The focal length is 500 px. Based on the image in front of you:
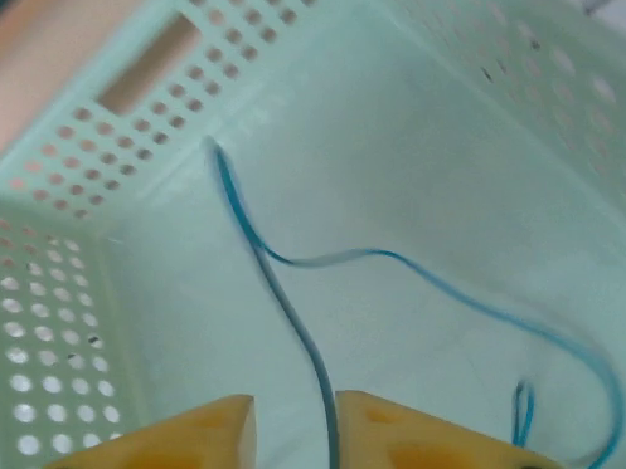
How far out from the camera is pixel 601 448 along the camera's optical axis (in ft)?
0.538

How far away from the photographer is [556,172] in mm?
199

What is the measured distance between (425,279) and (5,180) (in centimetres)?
23.7

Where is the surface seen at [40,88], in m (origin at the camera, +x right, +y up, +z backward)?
(-0.172, 0.092, -0.303)

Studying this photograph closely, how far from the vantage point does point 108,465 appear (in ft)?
0.209

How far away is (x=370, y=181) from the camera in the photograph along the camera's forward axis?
0.241m

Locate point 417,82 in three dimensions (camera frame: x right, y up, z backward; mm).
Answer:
(51, 75, -246)

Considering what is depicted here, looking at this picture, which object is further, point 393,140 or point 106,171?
point 106,171

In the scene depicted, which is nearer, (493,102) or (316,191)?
(493,102)

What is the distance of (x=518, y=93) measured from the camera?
0.196 metres

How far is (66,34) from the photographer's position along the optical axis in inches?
11.10

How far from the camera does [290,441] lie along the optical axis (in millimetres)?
217

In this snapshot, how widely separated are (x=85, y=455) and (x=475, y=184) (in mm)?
187

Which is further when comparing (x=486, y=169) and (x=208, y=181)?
(x=208, y=181)

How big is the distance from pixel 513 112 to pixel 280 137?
122 millimetres

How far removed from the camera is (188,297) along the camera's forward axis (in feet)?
0.898

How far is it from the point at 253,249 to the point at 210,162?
0.227 feet

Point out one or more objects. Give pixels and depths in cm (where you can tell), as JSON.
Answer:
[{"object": "pale green basket", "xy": [45, 306], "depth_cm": 25.6}, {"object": "blue cable", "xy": [428, 275]}]
